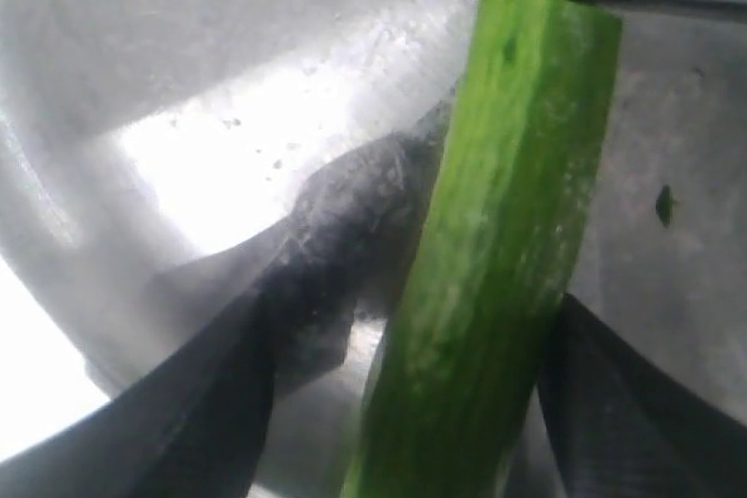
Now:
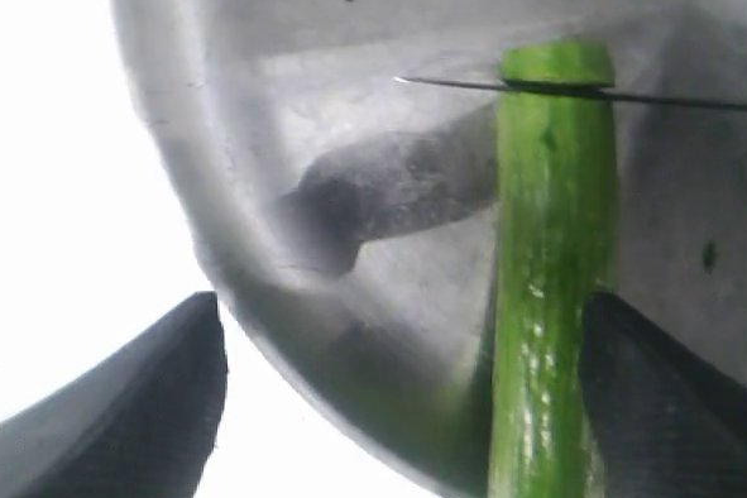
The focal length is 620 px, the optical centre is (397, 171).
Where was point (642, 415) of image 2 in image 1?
on the gripper
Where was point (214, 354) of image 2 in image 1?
on the gripper
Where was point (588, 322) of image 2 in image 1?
on the gripper
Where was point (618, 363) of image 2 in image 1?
on the gripper
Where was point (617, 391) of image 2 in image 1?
on the gripper
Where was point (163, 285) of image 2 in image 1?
[68, 390]
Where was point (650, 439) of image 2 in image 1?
on the gripper
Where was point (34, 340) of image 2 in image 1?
out of view
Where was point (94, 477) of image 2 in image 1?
on the gripper
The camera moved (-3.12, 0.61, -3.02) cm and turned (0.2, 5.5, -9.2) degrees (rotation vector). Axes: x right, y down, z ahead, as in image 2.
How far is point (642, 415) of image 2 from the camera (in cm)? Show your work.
In image 1: it moves with the camera, so can't triangulate
Depth ~ 9.4 cm
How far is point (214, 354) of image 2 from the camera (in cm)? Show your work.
In image 1: it moves with the camera, so can't triangulate
Depth ~ 11.0 cm
